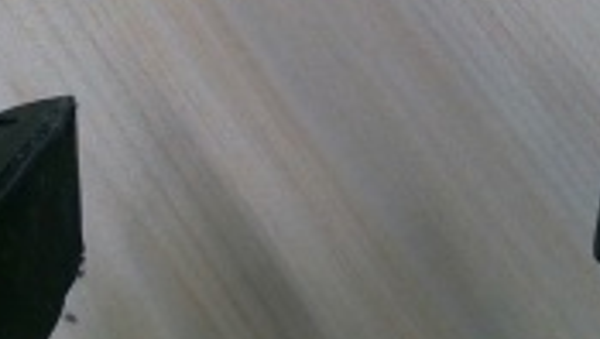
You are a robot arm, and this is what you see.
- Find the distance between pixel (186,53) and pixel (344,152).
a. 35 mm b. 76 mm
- a
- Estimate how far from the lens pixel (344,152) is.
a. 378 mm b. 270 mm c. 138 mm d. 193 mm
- c
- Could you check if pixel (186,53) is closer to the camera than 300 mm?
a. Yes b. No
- a
